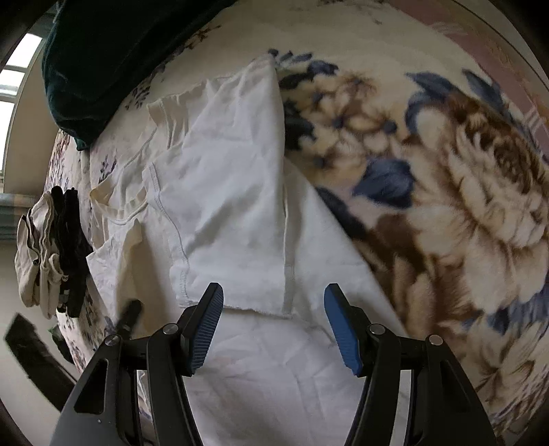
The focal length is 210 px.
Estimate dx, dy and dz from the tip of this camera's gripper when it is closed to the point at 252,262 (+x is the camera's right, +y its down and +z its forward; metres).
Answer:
(-0.019, -0.010, 0.036)

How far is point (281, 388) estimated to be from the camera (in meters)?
0.155

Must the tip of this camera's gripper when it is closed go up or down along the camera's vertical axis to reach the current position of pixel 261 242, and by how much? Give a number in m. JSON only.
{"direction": "up", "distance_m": 0.027}

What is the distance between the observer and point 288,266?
0.505 ft

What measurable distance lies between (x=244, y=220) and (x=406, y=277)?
13.2cm

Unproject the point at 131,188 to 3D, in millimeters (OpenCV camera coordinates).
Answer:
(-194, -56, 237)

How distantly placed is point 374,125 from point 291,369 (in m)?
0.214

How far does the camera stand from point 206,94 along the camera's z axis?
195 mm

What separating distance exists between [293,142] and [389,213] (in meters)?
0.094

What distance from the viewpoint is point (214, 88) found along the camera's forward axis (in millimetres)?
186

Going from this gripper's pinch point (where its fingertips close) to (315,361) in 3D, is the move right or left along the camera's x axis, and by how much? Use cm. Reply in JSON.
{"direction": "right", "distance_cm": 3.2}

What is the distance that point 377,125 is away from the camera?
0.140 m

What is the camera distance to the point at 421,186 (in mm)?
127

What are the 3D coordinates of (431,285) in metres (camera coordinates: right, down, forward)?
(0.116, 0.041, 0.121)

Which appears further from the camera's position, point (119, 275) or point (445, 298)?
point (119, 275)

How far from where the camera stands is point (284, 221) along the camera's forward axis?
0.154 m

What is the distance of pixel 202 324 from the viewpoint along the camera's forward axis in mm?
83

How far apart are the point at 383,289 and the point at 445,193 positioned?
8.8cm

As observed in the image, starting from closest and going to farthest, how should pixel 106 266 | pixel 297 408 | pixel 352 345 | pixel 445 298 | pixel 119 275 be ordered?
pixel 352 345 < pixel 445 298 < pixel 297 408 < pixel 119 275 < pixel 106 266

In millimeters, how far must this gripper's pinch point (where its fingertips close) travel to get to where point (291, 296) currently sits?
29

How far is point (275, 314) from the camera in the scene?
157 millimetres

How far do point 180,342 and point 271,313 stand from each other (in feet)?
0.325

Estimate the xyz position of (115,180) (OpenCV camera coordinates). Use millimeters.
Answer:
(-249, -77, 255)

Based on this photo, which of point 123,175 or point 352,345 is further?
point 123,175

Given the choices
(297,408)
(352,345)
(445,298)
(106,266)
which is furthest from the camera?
(106,266)

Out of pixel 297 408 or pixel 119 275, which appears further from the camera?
pixel 119 275

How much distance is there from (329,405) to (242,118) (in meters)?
0.263
